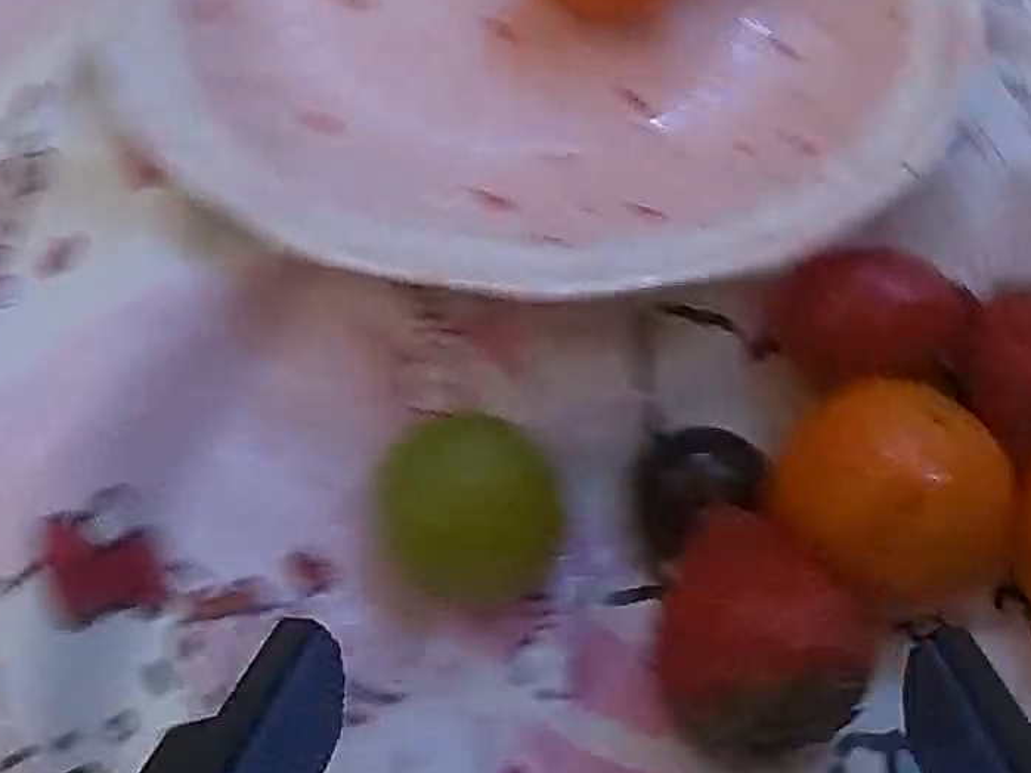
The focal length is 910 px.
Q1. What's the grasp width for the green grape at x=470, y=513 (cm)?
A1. around 2.9 cm

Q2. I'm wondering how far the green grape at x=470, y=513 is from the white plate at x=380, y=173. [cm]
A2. around 7.5 cm

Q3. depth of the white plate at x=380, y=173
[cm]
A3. around 17.2 cm

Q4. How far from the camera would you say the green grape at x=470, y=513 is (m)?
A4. around 0.138 m

